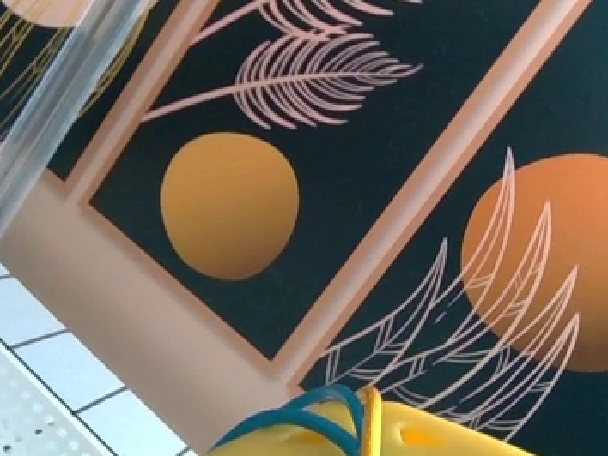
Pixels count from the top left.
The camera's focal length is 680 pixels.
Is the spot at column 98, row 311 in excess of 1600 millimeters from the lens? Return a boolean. False
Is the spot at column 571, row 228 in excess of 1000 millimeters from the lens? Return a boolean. False
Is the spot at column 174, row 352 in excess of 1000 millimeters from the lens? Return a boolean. False
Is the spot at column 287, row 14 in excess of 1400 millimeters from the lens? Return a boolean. False
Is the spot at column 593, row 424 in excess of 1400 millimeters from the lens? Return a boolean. False
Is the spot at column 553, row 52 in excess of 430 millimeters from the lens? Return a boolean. True
